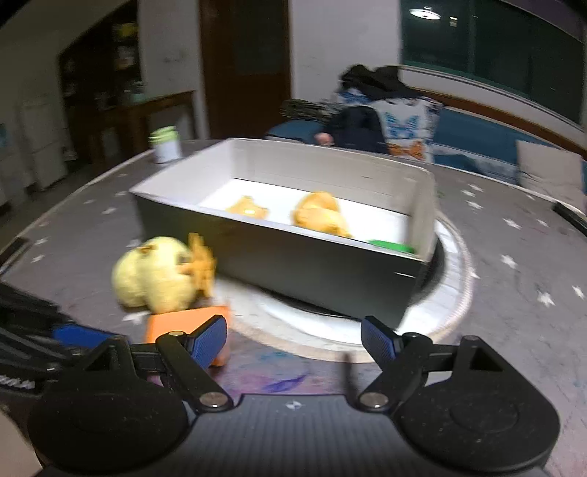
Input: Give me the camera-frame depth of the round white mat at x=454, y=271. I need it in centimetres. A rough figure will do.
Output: Roughly 25 cm from the viewpoint.
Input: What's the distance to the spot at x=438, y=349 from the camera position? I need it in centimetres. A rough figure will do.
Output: It's 8 cm away.
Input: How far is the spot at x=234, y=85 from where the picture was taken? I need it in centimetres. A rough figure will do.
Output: The camera is 211 cm from the spot at x=234, y=85.
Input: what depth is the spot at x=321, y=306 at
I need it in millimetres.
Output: Its depth is about 216 mm.
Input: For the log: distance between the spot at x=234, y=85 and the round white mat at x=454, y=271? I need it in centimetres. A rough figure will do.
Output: Approximately 252 cm.
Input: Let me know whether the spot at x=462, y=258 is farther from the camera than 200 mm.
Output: Yes.
